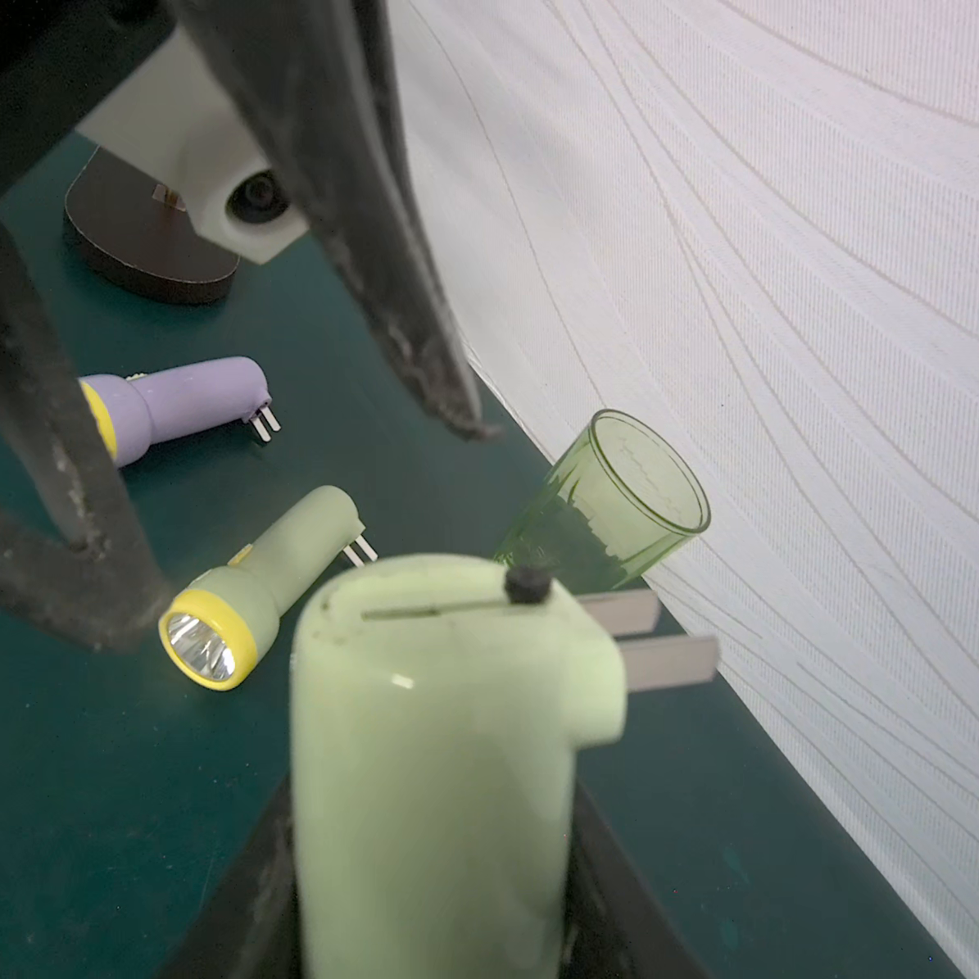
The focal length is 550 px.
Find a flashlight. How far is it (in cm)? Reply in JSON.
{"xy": [219, 623], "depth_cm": 24.7}
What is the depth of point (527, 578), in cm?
7.2
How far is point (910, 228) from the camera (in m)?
0.358
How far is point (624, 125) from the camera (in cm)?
45.3
